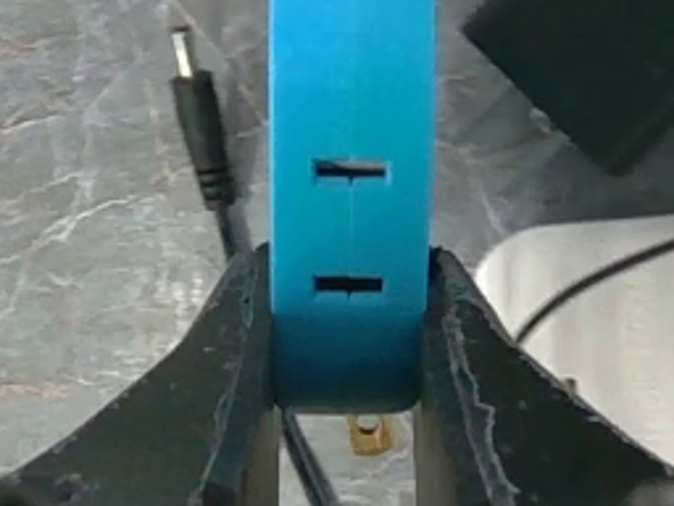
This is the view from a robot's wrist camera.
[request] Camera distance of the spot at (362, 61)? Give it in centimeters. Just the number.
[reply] 10.9
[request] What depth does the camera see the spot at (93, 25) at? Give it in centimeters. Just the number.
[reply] 22.7
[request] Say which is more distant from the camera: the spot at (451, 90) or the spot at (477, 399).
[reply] spot at (451, 90)
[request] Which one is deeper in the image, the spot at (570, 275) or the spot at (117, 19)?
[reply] spot at (117, 19)
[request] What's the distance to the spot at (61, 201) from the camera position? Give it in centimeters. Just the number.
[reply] 23.2
